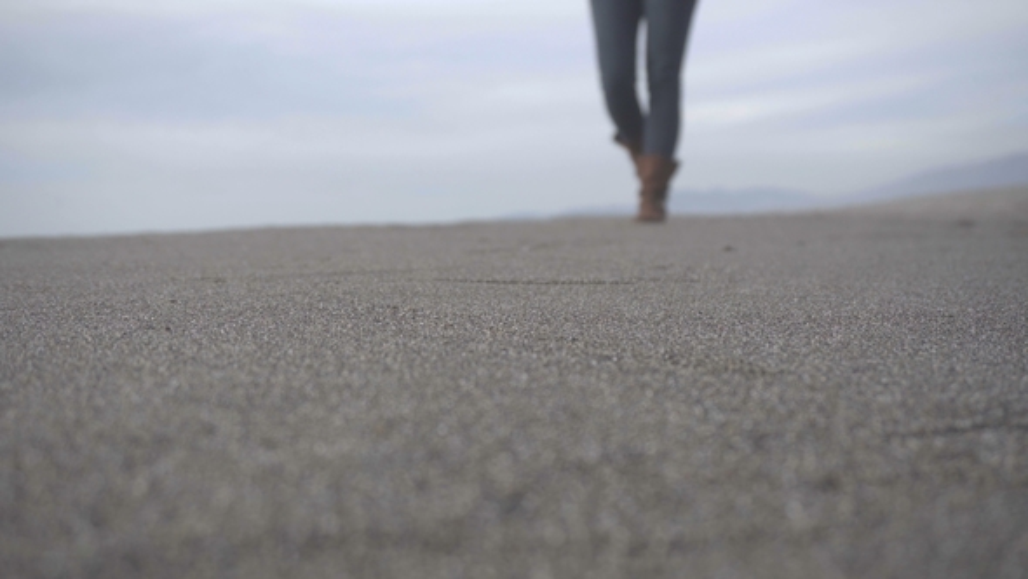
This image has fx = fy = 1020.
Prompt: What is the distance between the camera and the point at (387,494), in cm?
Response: Around 103.7 centimetres

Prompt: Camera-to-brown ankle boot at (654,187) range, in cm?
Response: Around 275.0 centimetres

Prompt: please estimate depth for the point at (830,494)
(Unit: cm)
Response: Around 104.3 centimetres

